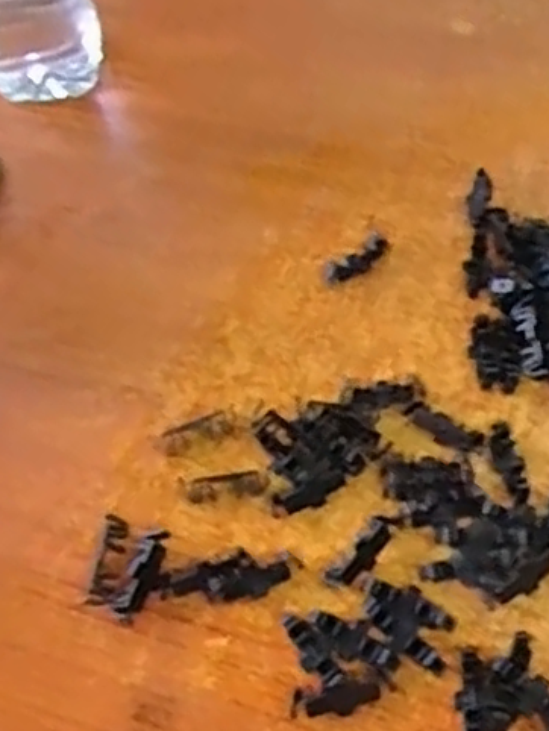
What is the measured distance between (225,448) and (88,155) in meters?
0.203

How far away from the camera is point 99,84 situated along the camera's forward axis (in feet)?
1.802

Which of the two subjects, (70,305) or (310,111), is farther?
(310,111)

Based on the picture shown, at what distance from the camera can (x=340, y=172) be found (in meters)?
0.481

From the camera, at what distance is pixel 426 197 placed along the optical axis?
471 millimetres

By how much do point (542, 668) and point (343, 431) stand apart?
116mm

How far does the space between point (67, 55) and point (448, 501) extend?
12.89 inches

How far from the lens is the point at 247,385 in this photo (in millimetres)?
422

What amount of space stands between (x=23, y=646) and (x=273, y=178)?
0.808 feet

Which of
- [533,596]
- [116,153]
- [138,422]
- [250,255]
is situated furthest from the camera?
[116,153]

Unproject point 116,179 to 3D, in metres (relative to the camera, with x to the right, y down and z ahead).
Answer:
(-0.082, -0.097, 0.504)

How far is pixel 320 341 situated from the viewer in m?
0.428

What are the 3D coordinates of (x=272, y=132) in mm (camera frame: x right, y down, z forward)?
(-1, -121, 498)

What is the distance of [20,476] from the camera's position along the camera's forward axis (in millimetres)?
409

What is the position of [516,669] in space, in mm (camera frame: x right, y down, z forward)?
(84, 105, 335)

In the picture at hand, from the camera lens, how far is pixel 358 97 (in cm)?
50.8

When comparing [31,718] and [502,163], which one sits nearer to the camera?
[31,718]

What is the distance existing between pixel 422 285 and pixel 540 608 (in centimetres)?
15.6

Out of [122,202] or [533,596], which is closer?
[533,596]

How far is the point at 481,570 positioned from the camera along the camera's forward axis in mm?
358

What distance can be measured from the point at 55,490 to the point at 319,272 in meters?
0.151

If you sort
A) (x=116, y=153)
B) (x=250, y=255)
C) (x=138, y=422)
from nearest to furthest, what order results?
1. (x=138, y=422)
2. (x=250, y=255)
3. (x=116, y=153)

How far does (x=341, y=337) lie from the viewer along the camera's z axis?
428 mm
